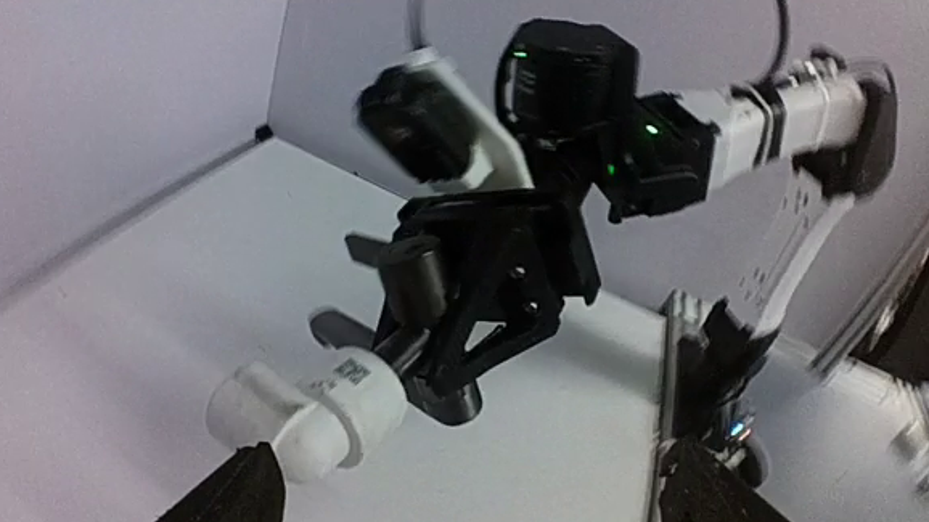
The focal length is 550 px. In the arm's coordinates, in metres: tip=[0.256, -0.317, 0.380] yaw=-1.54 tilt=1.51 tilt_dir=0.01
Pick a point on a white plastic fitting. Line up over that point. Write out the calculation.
White plastic fitting: pixel (325, 424)
Spot straight below the gripper: below the image
Error right in the image ≈ -0.032 m
Error up in the image ≈ 0.054 m
Image right, in the arm's axes = (cos(yaw), sin(yaw)) = (cos(-1.54), sin(-1.54)) = (0.031, -1.000)
Image up, in the arm's axes = (-sin(yaw), cos(yaw)) = (1.000, 0.031)
Move = error right × image right + error up × image up = -0.032 × (0.031, -1.000) + 0.054 × (1.000, 0.031) = (0.053, 0.034) m
New position = tip + move = (0.256, -0.317) + (0.053, 0.034) = (0.309, -0.283) m
Length of the move = √(0.053² + 0.034²) = 0.063 m
Lined up already (within 0.02 m)? 0.063 ≥ 0.02, so no
